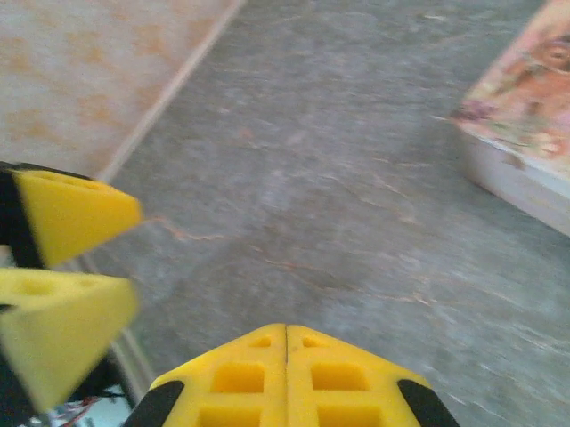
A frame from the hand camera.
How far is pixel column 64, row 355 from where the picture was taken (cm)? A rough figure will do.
11 centimeters
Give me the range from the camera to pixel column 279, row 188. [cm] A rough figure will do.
38 centimeters
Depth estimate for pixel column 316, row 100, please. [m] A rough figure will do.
0.40 meters
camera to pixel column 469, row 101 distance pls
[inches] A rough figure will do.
9 inches
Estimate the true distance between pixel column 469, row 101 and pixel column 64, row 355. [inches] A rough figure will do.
10 inches
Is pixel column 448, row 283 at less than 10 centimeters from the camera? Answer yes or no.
no
